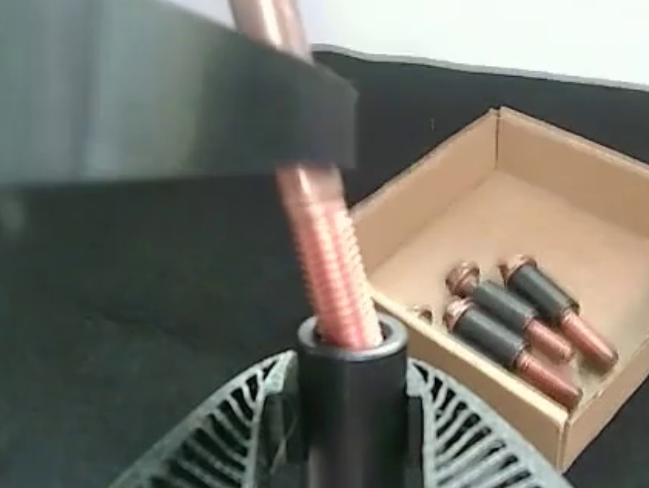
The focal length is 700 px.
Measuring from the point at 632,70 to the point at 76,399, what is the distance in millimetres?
426

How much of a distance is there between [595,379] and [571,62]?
0.920ft

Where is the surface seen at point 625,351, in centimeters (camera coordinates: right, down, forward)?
(14.7, 5.2, 33.4)

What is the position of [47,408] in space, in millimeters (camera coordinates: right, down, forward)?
(-149, 88, 386)

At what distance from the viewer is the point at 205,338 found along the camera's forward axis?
40.3 cm

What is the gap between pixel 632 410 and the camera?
31.6 centimetres

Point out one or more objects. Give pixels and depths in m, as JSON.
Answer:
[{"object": "black sleeve", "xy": [352, 430], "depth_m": 0.118}]

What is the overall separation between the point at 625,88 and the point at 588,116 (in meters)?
0.05

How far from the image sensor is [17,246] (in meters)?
0.51

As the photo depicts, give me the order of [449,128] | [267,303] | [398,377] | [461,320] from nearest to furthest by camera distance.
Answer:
[398,377] < [461,320] < [267,303] < [449,128]

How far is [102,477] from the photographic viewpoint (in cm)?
34.3

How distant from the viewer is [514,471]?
0.313ft

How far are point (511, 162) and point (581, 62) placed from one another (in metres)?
0.13

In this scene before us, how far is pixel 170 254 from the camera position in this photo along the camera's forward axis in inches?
18.60

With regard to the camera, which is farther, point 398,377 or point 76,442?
point 76,442

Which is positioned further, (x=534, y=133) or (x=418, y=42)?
(x=418, y=42)

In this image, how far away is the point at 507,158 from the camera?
1.440 feet

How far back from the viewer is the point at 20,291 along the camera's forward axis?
0.47 metres
